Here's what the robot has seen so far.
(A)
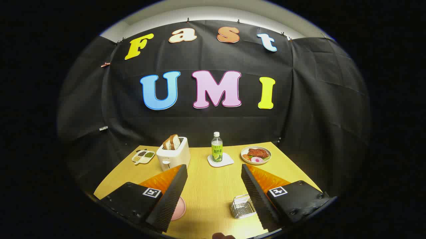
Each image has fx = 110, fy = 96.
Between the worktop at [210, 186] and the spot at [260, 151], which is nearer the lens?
The worktop at [210, 186].
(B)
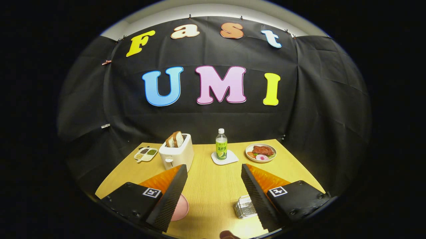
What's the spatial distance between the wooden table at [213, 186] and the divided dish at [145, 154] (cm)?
54.0 cm.
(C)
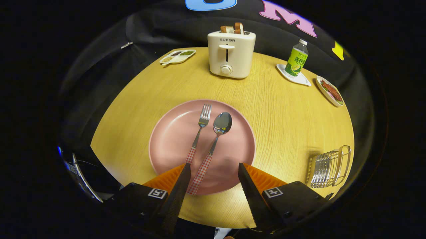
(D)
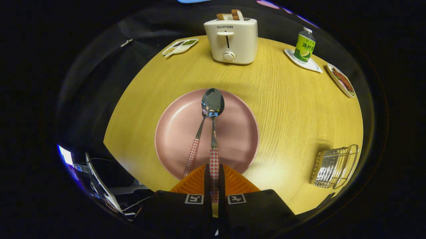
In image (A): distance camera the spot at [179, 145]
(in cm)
57.4 cm.
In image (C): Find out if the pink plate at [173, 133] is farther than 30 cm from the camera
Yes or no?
No.
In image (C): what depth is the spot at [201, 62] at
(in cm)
38.6 cm.
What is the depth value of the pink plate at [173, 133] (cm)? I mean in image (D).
21.7 cm.
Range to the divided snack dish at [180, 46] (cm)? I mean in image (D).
37.2 cm.
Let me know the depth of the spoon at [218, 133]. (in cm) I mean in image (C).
21.2 cm.
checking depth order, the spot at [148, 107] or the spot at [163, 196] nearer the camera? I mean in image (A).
The spot at [163, 196].
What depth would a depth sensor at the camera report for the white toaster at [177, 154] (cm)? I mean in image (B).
43.6 cm.
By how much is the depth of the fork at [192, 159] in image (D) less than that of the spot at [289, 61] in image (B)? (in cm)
42.5 cm.
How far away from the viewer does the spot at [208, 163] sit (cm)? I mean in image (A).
60.1 cm.
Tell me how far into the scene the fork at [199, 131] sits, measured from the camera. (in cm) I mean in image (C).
21.5 cm.
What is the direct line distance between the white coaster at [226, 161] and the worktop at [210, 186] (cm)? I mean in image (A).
21.0 cm.
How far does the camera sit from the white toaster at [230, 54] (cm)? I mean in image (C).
22.8 cm.
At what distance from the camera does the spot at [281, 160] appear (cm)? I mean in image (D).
17.1 cm.
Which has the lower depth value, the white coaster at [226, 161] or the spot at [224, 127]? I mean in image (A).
The white coaster at [226, 161].
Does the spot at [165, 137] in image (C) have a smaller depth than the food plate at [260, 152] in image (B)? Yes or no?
Yes.
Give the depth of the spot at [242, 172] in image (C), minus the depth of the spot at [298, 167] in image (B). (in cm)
-30.7 cm.
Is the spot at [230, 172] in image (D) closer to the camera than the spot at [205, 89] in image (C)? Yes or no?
Yes.
